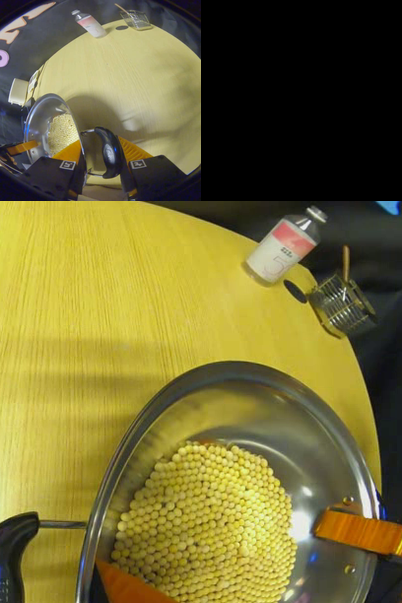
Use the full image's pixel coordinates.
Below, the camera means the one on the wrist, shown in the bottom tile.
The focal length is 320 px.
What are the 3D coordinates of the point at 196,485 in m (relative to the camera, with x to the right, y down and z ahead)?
(0.000, 0.062, 0.210)

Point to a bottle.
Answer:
(283, 246)

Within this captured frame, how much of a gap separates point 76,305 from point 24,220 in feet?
0.56

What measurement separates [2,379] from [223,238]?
0.45m

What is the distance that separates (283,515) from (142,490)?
132 millimetres

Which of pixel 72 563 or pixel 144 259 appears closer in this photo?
pixel 72 563

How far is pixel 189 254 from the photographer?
0.39m

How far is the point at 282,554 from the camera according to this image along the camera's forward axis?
23.2cm

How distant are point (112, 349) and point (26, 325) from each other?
3.02 inches

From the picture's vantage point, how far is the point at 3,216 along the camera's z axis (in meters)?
0.27

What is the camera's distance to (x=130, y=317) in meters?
0.28

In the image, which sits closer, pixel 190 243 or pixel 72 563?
pixel 72 563

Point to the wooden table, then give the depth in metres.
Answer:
[44, 319], 0.234 metres

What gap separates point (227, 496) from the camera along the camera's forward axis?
22.0cm

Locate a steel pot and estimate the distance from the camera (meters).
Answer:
(251, 408), 0.218 meters

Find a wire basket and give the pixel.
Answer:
[340, 304]

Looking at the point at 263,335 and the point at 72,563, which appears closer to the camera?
the point at 72,563

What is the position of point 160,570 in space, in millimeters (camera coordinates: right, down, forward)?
(-14, 116, 170)

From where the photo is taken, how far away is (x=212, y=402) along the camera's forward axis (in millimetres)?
195

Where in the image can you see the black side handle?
(0,590)

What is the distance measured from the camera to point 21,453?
0.602 feet

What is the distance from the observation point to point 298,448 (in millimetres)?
252
